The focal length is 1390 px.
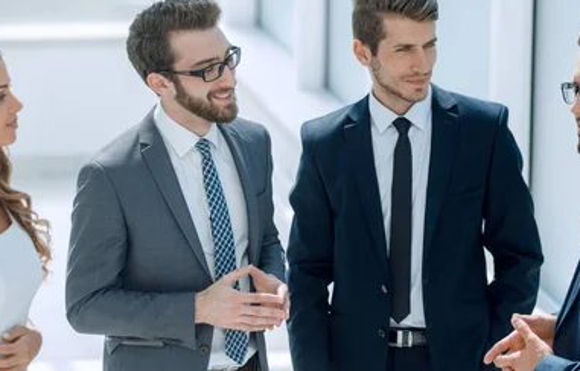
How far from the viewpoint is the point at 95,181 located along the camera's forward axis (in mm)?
3332

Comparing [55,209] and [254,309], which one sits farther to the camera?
[55,209]

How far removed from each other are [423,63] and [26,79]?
8561mm

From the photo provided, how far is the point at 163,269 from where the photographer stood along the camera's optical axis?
3.37m

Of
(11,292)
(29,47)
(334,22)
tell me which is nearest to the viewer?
(11,292)

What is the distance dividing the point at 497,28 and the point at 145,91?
6.27m

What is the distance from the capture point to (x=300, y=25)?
877 centimetres

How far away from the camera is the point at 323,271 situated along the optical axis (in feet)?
12.0

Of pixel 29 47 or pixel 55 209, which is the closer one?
pixel 55 209

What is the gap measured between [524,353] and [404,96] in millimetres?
892

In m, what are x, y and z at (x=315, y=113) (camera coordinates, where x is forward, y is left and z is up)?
(8.34, -0.16, 0.43)

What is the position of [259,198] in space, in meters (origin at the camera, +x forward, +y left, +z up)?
(3.53, 0.08, -0.03)

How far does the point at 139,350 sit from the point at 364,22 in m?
1.04

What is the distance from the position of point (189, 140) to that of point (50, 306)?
166 inches

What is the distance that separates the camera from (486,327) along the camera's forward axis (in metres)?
3.59

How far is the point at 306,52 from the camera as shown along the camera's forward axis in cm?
877

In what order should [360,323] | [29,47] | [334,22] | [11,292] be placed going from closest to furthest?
[11,292] < [360,323] < [334,22] < [29,47]

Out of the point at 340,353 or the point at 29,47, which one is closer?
the point at 340,353

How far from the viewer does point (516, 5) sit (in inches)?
224

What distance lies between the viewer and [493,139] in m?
3.59

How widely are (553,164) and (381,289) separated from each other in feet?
7.14

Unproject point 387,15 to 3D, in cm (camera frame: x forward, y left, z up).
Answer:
(360, -25, 44)

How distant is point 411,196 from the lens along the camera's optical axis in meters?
3.58
